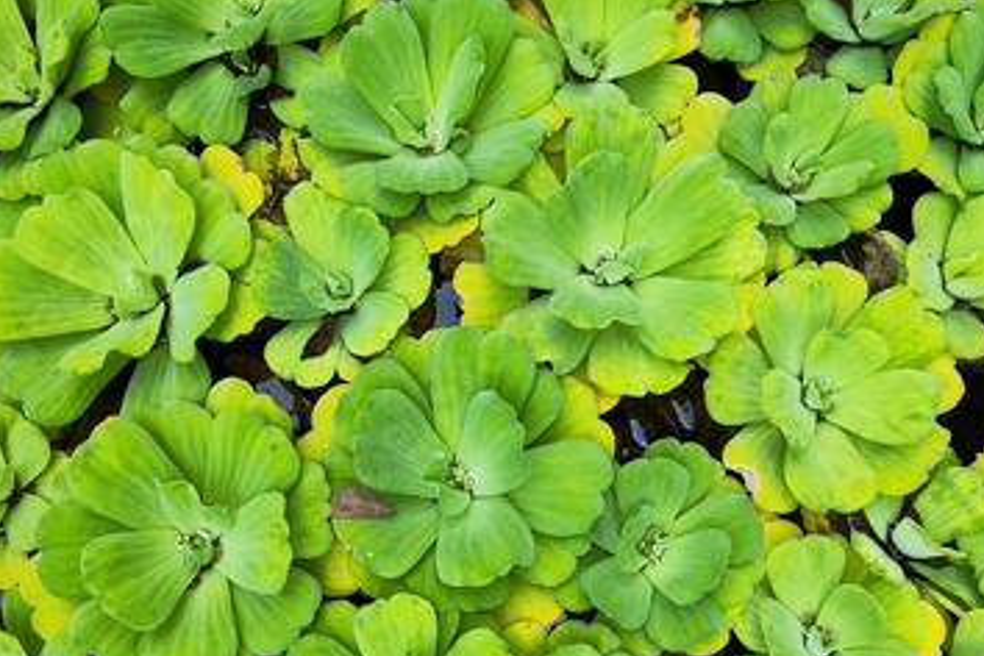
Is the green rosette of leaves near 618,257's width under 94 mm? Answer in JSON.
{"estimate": false}
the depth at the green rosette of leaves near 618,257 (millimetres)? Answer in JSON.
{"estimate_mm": 656}
